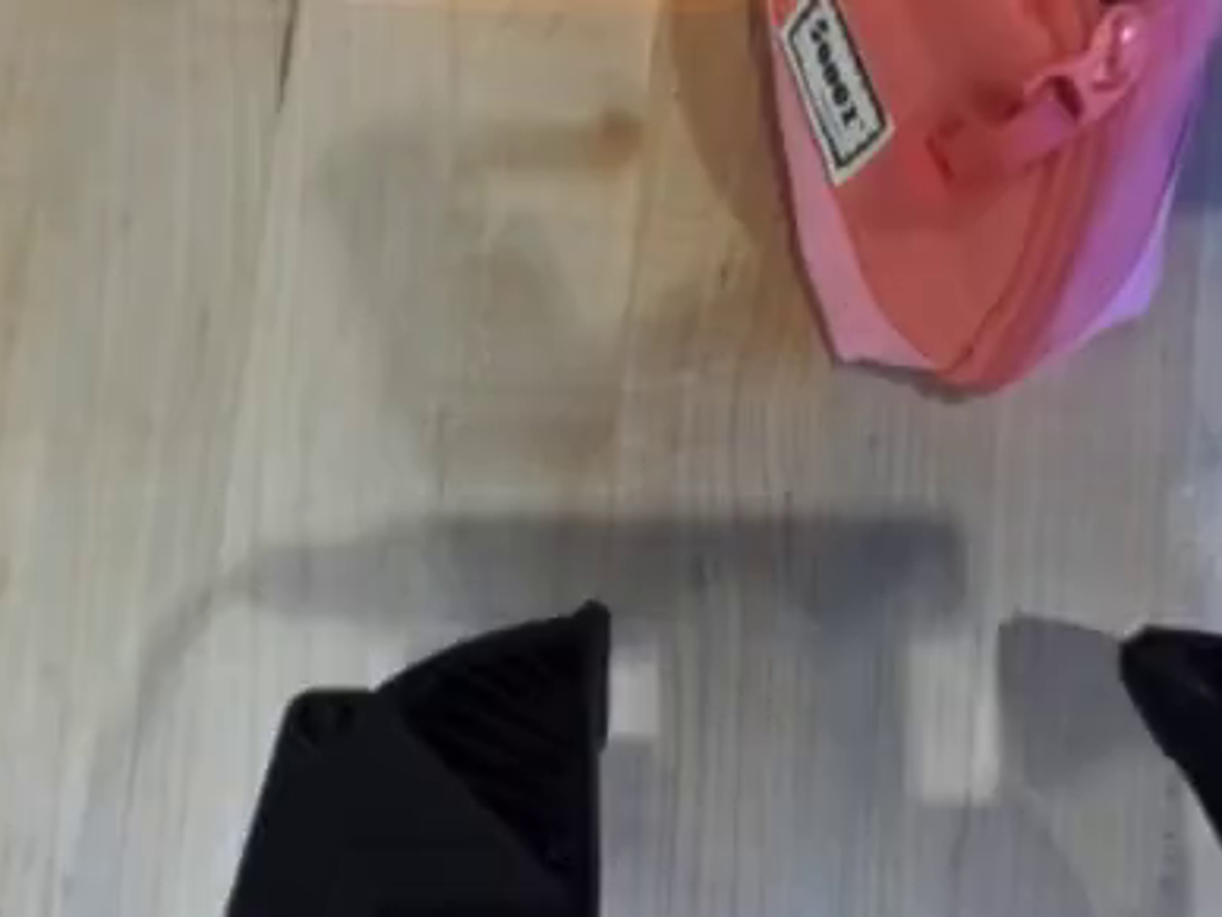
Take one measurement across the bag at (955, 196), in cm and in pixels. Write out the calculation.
Real size ~ 8.1 cm
Endpoints: (788, 196), (1170, 196)
Size in the image = 1170 - 788 = 382 px
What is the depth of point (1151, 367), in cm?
27.8
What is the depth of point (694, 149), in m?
0.284
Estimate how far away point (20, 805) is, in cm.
27.3
